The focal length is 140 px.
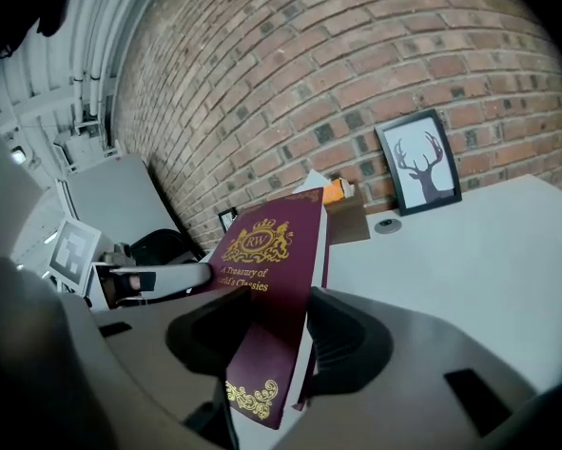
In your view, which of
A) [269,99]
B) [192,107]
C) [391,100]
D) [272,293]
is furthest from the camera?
[192,107]

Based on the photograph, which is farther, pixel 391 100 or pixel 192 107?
pixel 192 107

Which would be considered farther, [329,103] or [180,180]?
[180,180]

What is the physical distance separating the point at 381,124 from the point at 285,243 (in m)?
0.34

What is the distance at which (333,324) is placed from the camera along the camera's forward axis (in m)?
0.07

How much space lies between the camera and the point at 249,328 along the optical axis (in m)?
0.10

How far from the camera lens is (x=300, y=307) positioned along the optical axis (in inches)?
3.80

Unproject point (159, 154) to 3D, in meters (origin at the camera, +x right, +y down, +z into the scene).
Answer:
(-0.723, -0.407, 0.642)

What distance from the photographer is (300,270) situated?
0.357 feet

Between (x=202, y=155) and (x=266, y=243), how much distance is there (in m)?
0.56

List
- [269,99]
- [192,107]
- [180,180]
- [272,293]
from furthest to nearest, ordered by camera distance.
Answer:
[180,180], [192,107], [269,99], [272,293]

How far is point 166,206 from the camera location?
0.82 meters

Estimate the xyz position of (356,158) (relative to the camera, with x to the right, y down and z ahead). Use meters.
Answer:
(0.181, -0.158, 0.302)

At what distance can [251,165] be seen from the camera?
435mm

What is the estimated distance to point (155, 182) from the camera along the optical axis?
82.7 centimetres

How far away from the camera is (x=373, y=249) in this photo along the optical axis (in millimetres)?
239

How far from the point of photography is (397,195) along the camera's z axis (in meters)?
0.26

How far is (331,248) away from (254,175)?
0.33 m

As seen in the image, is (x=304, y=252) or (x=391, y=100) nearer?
(x=304, y=252)

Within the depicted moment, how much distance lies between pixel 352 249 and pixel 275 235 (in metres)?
0.20

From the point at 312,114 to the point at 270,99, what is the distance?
124mm

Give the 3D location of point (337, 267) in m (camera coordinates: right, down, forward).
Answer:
(0.101, 0.078, 0.248)

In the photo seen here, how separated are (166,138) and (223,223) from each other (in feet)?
1.79
